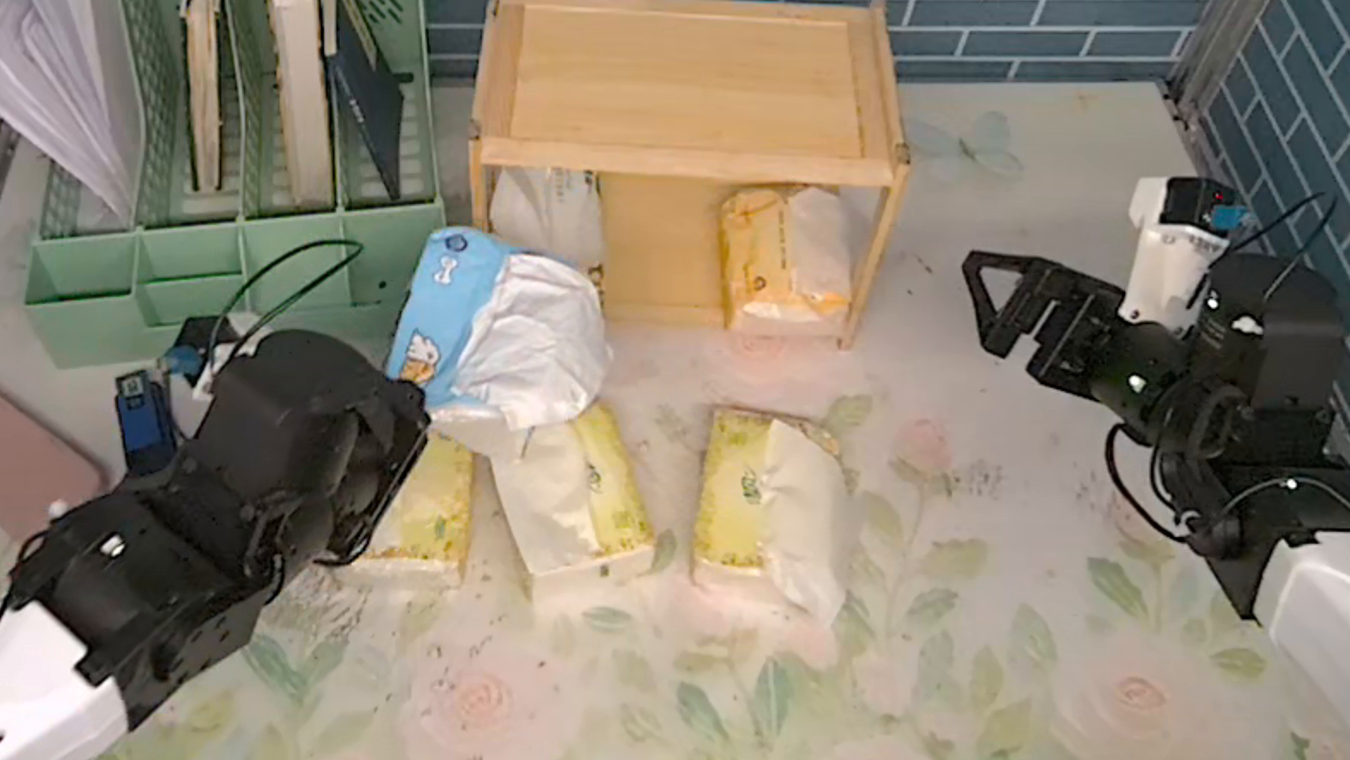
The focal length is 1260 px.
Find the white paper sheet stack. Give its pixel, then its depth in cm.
(52, 33), 90.3 cm
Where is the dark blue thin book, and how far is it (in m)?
(371, 98), 1.044 m
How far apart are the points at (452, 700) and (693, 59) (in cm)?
49.2
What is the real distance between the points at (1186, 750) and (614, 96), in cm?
59.1
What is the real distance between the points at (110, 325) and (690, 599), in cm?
49.6
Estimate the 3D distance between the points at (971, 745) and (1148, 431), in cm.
28.4
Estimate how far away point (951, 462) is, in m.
0.988
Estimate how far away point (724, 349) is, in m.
1.048
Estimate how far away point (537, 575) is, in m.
0.886
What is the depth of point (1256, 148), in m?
1.195
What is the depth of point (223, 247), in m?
1.020
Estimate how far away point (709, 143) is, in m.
0.912
